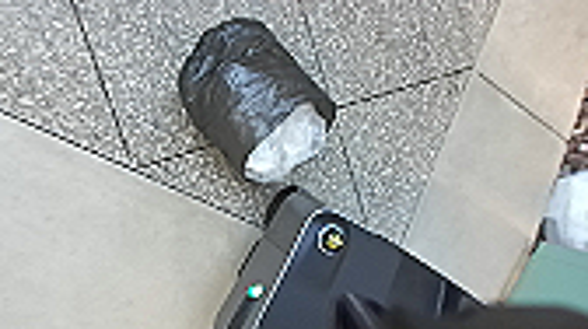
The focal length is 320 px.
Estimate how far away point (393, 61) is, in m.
0.956
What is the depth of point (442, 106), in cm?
101.9
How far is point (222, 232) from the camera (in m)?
0.789
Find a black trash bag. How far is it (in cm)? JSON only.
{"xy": [246, 85], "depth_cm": 65.8}
